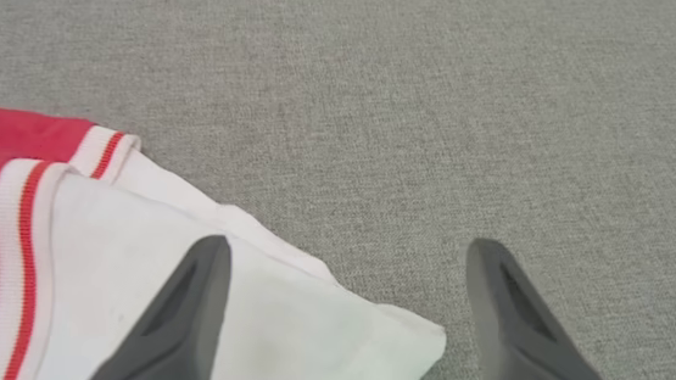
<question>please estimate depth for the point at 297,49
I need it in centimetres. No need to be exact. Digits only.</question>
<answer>25</answer>
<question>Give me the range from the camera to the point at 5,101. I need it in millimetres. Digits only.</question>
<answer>220</answer>
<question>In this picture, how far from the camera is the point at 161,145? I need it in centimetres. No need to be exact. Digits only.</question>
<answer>21</answer>
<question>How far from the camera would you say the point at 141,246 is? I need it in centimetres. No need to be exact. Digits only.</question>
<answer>17</answer>
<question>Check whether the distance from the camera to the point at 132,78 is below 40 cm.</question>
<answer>Yep</answer>
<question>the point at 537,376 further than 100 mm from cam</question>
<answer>Nope</answer>
